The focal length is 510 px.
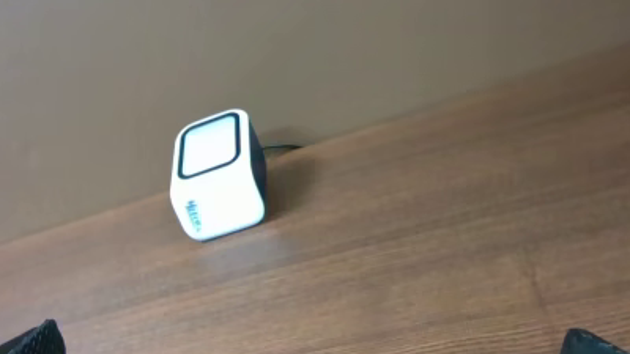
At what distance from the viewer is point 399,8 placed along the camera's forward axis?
558 mm

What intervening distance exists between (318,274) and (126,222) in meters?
0.334

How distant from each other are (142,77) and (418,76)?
328mm

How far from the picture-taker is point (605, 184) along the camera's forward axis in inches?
15.05

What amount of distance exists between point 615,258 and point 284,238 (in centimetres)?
26.9

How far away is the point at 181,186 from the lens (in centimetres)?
51.5

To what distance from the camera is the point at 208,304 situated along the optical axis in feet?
1.429

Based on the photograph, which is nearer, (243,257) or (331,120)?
(243,257)

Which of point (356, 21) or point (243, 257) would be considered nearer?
point (243, 257)

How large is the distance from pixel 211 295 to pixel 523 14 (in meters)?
0.439

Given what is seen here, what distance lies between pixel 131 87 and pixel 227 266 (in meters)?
0.276

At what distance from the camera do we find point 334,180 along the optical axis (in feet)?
1.773

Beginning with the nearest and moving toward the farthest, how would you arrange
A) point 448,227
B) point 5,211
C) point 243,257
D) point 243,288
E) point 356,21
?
point 448,227 < point 243,288 < point 243,257 < point 356,21 < point 5,211

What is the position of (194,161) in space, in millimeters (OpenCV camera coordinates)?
(-127, -17, 535)

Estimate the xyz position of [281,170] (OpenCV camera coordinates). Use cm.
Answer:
(-4.0, -0.8, 60.6)

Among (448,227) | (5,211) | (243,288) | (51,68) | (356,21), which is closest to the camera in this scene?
(448,227)

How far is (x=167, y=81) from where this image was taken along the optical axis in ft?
2.000

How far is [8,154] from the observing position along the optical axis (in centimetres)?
66.7

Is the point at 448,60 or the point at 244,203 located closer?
the point at 244,203

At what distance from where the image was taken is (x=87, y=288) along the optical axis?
535 millimetres

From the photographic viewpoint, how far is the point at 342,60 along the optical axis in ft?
1.935

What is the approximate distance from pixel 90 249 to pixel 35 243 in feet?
0.455

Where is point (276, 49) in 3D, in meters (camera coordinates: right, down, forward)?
(-0.045, -0.147, 0.585)
